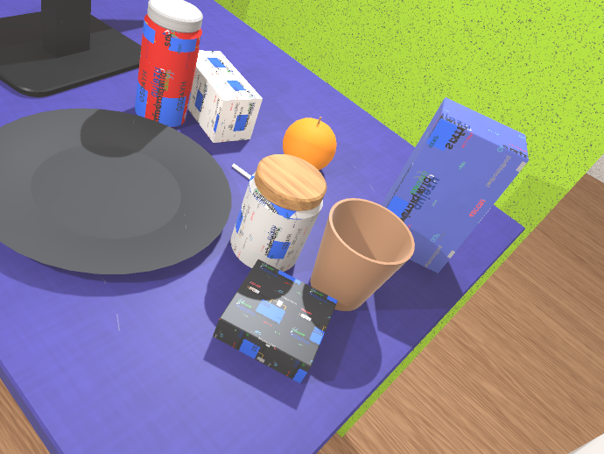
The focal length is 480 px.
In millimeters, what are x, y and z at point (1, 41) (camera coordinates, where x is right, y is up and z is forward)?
(-388, 239, 610)

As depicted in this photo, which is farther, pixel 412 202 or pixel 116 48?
pixel 116 48

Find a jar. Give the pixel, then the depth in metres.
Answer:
(278,211), 0.430 metres

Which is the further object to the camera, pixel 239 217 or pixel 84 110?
pixel 84 110

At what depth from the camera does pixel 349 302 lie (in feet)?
1.553

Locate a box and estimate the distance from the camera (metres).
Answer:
[222, 99], 0.581 metres

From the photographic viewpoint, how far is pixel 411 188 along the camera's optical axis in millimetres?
525

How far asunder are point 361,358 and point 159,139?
1.126 feet

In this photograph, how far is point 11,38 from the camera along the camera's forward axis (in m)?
0.624

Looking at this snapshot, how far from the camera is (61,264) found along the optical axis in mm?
397

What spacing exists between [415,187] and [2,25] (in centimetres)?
58.5

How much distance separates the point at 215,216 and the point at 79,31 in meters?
0.347

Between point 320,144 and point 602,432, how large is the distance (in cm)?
182.0

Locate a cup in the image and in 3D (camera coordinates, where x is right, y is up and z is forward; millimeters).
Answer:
(367,238), at (69, -13, 502)

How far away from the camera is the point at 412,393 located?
161.5 cm

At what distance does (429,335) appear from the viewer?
1072 millimetres

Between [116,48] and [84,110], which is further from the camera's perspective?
[116,48]

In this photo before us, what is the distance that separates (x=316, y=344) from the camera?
1.343 feet

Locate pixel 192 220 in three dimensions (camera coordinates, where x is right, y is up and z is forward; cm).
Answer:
(-11.4, 0.7, 49.3)

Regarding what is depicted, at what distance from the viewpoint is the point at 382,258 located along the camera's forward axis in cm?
49.3
